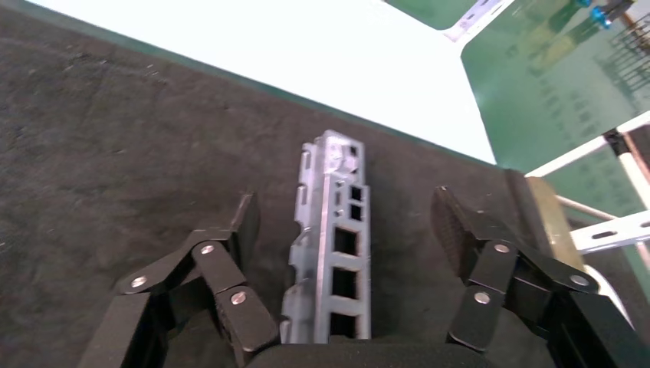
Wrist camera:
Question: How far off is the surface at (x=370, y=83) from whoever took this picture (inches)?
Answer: The camera is 19.3 in from the surface at (x=370, y=83).

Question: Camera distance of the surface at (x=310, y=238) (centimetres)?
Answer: The surface at (x=310, y=238) sits about 17.2 cm away.

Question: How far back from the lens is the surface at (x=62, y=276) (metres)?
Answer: Looks like 0.126 m.

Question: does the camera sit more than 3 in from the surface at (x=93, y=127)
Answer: Yes

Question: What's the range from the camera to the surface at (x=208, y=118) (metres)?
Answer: It's roughly 0.189 m from the lens.

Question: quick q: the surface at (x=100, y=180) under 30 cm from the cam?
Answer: Yes

